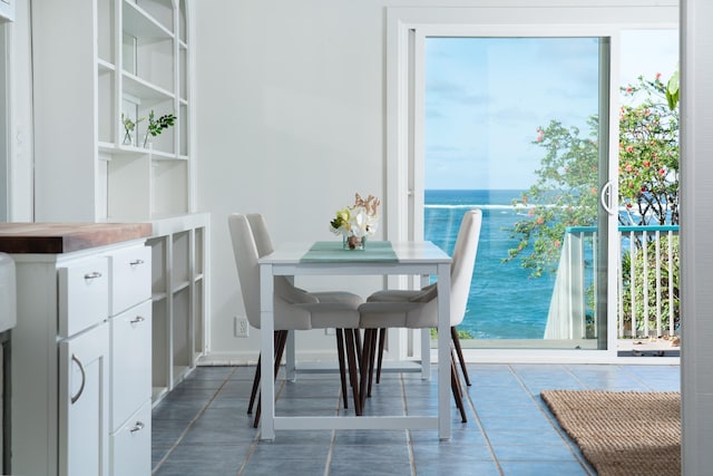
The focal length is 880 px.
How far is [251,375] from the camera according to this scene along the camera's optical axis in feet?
16.8

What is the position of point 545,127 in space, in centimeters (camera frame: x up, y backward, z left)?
(69, -552, -118)

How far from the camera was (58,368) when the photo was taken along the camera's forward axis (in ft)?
6.65

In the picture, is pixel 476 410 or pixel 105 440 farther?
pixel 476 410

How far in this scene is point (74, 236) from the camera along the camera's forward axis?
210cm

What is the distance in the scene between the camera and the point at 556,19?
17.6 ft

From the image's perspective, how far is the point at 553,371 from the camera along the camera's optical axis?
204 inches

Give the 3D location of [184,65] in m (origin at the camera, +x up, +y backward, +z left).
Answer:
(1.03, -5.27, 1.03)

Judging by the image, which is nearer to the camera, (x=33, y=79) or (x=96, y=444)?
(x=96, y=444)

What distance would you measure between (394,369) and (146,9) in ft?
8.12

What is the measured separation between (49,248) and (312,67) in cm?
353

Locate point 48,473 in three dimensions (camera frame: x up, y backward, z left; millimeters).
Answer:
(-536, -2014, 702)

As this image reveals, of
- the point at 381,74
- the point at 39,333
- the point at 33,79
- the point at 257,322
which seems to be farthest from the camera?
the point at 381,74

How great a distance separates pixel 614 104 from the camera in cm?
539

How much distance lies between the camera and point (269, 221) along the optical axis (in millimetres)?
5398

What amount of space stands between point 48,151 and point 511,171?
2.98 metres

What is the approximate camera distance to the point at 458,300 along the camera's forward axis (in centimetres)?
418

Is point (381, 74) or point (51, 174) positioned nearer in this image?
point (51, 174)

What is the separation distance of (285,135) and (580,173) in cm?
185

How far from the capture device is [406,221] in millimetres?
5438

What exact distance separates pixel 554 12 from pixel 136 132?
8.59 ft

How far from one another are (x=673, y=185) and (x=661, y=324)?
3.60ft

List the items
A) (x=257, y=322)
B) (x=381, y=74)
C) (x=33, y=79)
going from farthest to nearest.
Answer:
(x=381, y=74) > (x=257, y=322) > (x=33, y=79)
